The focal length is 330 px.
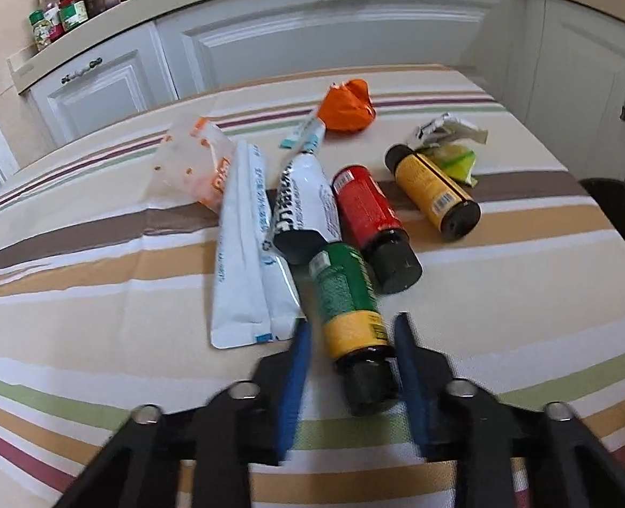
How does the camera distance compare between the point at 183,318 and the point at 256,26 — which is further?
the point at 256,26

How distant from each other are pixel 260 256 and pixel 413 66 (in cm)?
34.0

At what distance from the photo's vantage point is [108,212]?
22.6 centimetres

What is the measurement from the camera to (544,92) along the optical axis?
1.736 ft

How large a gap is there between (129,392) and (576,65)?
0.777m

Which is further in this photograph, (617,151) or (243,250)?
(617,151)

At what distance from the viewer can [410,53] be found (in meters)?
0.588

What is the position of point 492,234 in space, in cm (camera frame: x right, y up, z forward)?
(9.4, 1.0, 15.4)

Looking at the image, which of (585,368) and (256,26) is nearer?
(585,368)

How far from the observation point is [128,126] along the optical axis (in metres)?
0.355

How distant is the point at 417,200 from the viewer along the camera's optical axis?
163 millimetres

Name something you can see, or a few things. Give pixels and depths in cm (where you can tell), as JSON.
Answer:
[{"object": "clear bag", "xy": [191, 165]}, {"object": "yellow bottle", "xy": [429, 188], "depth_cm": 15.5}, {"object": "striped tablecloth", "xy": [78, 261], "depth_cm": 19.5}, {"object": "green wrapper", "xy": [454, 149], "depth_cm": 19.2}, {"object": "orange wrapper", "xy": [347, 105], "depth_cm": 21.4}, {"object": "white tube", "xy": [306, 203], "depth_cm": 14.9}]

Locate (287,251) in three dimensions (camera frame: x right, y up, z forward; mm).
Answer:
(-11, 1, 143)

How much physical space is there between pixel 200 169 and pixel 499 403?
0.195 m

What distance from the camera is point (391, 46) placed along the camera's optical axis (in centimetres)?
57.7

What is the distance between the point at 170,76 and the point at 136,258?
0.585 meters

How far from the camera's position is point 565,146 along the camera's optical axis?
0.517m

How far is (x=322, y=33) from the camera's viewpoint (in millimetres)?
551
